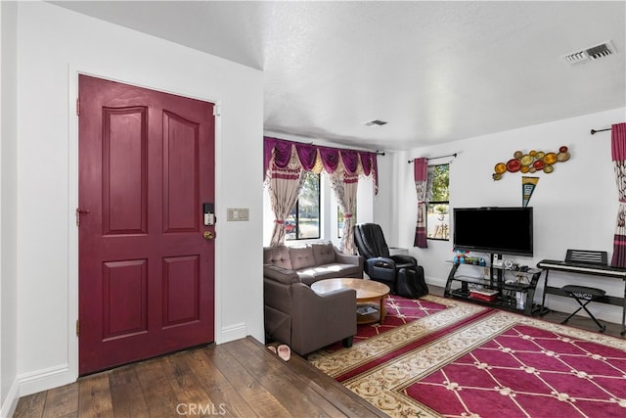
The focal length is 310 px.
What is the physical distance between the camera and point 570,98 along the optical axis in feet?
11.4

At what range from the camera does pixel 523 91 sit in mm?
3283

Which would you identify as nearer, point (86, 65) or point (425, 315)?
point (86, 65)

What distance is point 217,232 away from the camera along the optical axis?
256 centimetres

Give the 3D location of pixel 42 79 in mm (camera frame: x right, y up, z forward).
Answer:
(-1639, 782, 1905)

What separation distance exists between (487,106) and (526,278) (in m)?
2.49

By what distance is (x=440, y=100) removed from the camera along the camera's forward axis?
356cm

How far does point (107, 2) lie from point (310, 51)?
1363mm

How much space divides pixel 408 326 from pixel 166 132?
3212mm

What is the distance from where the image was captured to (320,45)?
2396 mm

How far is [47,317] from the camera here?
1.90 meters

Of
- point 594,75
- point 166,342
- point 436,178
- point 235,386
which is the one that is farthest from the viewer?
point 436,178

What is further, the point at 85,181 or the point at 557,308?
the point at 557,308

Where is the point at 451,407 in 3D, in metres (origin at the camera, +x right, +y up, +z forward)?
(0.95, -1.37, 2.16)

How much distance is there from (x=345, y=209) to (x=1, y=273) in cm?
471

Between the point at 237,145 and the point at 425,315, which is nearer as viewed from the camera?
the point at 237,145

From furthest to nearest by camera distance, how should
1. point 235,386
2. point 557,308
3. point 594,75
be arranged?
point 557,308
point 594,75
point 235,386

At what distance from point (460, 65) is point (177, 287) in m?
2.95

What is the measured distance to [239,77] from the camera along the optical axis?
2.71 meters

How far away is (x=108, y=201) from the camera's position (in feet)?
7.00

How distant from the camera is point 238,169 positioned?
2.67 metres

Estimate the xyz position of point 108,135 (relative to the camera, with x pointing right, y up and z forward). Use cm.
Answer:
(-139, 50, 214)

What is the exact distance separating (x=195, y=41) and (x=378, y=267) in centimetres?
402
